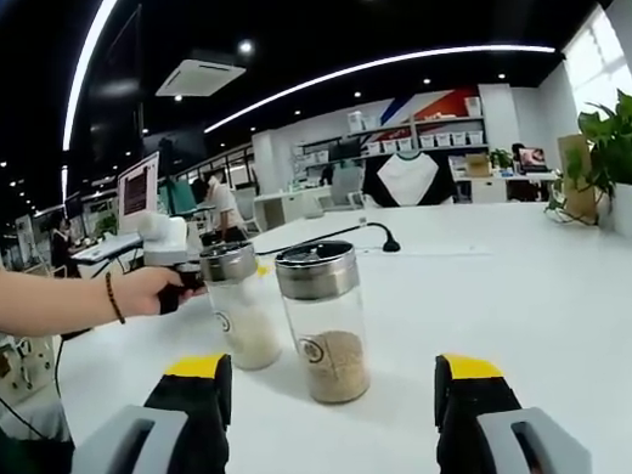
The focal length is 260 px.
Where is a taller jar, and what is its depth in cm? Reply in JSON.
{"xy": [317, 274], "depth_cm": 14.6}
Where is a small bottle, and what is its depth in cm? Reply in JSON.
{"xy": [229, 264], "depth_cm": 20.2}
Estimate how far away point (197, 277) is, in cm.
31.0
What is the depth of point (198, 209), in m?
1.709
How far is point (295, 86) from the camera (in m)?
3.566
